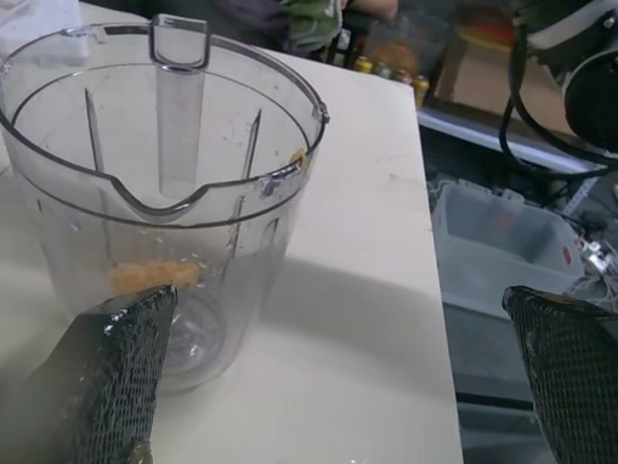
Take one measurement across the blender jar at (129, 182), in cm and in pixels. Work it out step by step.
Physical size ≈ 14.8 cm
Endpoints: (68, 310), (204, 26)
Size in the image = √((204 − 68)² + (310 − 26)²) = 315 px
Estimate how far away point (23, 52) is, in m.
0.183
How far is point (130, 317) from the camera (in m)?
0.076
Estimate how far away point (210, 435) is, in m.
0.274
